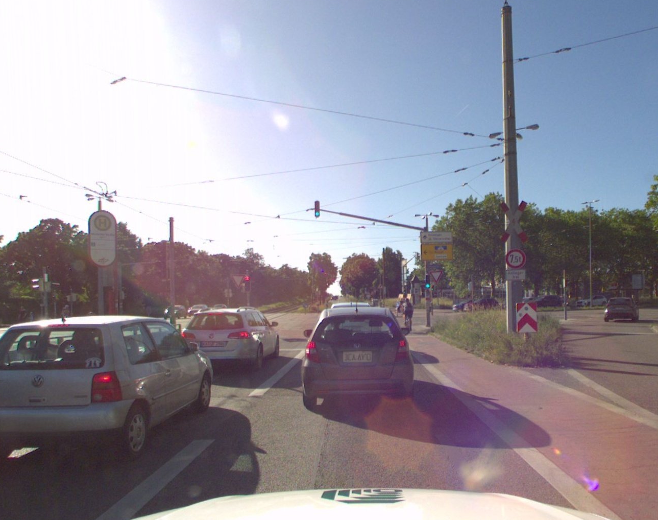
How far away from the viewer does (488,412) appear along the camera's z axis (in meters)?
6.66

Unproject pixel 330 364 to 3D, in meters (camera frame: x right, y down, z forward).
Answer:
(0.04, 1.48, 6.91)

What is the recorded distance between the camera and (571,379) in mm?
9266

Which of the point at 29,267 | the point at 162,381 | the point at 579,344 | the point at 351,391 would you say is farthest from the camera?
the point at 29,267

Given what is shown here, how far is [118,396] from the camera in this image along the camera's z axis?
4792 millimetres

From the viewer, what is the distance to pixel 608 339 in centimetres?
1831

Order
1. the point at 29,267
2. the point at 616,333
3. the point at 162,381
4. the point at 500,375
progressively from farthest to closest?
the point at 29,267 → the point at 616,333 → the point at 500,375 → the point at 162,381

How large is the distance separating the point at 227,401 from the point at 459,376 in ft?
15.8

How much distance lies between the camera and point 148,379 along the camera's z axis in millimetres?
5237

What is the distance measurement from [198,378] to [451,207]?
73.9m

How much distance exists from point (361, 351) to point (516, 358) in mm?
6603

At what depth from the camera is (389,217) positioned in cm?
2389

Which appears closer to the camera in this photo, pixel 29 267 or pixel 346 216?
pixel 346 216

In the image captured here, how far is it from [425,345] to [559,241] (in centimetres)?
6898

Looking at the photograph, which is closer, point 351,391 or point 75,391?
point 75,391

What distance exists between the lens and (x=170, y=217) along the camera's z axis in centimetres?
1473

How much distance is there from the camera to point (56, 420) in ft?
15.2

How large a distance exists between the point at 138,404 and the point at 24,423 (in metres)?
0.97

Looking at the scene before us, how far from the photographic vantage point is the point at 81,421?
4599 millimetres

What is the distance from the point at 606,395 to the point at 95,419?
24.4 feet

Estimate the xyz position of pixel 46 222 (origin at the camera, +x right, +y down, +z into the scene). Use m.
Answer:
(-36.78, -4.59, 67.69)

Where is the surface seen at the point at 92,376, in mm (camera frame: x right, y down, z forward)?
(-2259, 1110, 4813)

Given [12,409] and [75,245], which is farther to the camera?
[75,245]
